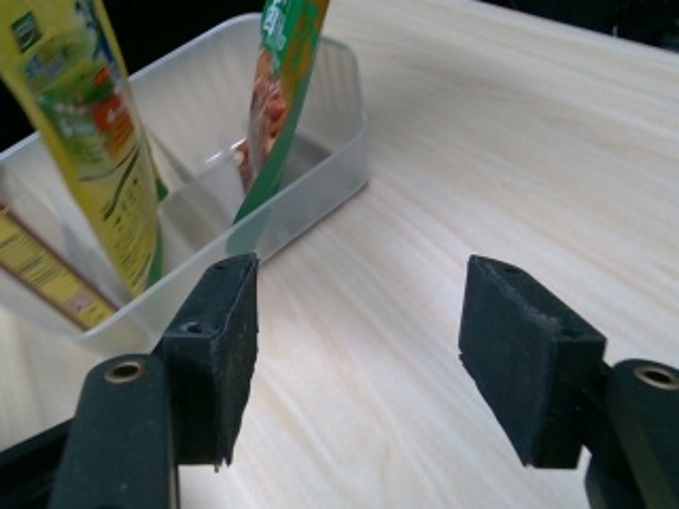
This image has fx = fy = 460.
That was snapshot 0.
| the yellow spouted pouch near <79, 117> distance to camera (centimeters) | 20 |
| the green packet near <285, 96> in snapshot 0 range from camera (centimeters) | 23 |
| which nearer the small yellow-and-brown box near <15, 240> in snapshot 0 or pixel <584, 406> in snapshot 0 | pixel <584, 406> in snapshot 0 |
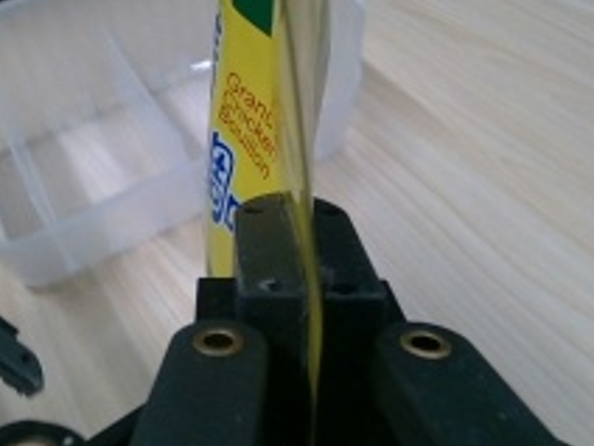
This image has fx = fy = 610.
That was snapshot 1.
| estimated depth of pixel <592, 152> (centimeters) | 38 |
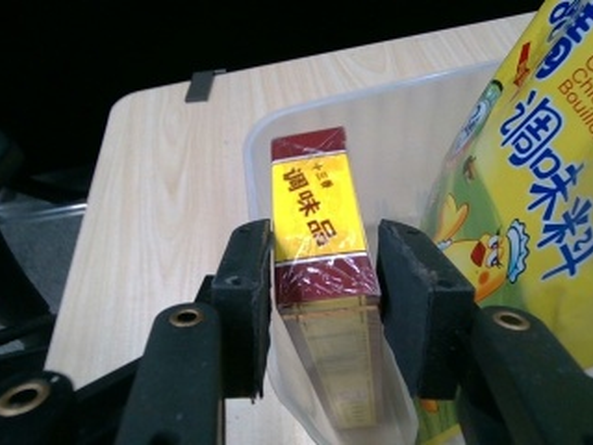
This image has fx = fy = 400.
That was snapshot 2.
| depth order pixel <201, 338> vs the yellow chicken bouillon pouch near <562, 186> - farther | yellow chicken bouillon pouch near <562, 186> |
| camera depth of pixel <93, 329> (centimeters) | 24 |
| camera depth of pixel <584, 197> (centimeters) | 10 |
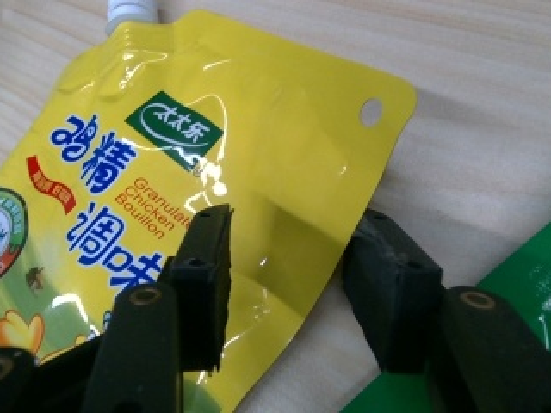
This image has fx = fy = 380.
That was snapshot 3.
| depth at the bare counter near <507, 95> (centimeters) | 12 |
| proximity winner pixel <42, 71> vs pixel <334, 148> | pixel <334, 148> |
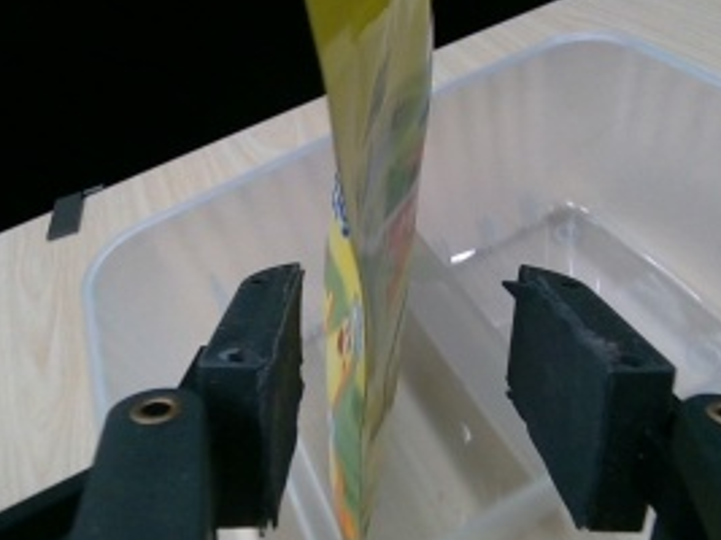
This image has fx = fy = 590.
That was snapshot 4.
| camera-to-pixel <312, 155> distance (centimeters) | 25 |
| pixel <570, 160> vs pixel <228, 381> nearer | pixel <228, 381> |
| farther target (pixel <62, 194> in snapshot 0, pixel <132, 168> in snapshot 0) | pixel <62, 194> in snapshot 0 |
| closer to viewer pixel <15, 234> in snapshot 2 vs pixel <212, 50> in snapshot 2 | pixel <212, 50> in snapshot 2 |
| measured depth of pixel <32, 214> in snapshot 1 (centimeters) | 35 |
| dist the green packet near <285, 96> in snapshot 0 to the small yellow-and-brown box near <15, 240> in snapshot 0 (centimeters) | 15 |
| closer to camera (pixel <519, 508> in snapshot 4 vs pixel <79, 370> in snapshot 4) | pixel <519, 508> in snapshot 4 |
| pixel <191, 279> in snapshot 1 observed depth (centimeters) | 32 |
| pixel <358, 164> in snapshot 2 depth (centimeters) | 23 |
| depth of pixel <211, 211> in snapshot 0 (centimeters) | 35 |
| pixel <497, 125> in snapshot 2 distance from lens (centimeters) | 13 |
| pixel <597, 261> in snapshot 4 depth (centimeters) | 28 |
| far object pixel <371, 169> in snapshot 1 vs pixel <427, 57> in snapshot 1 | pixel <427, 57> in snapshot 1 |
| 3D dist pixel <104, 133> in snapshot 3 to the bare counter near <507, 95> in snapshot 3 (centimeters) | 13 |
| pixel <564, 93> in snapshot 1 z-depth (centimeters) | 41 |
